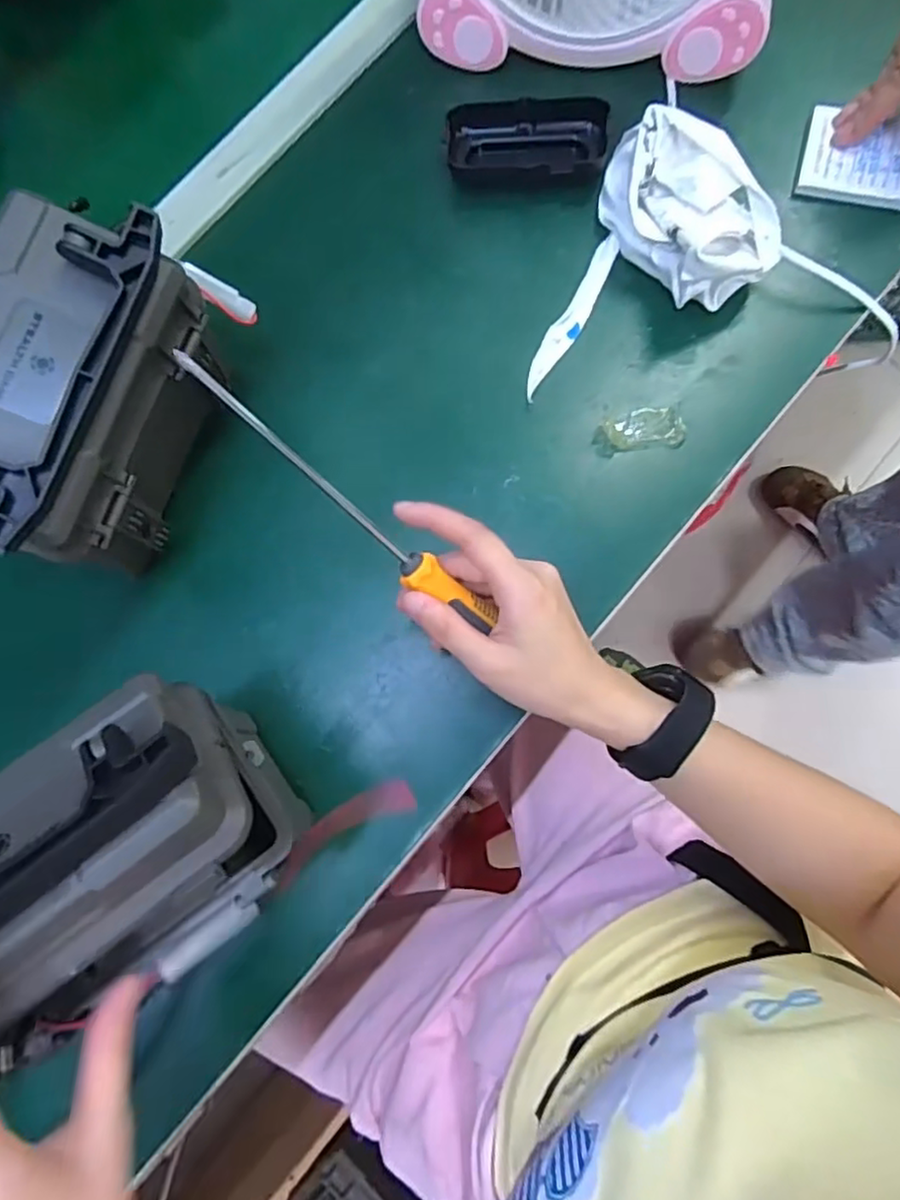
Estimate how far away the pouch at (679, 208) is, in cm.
40.4
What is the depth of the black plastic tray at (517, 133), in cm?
44.2
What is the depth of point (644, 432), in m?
0.404
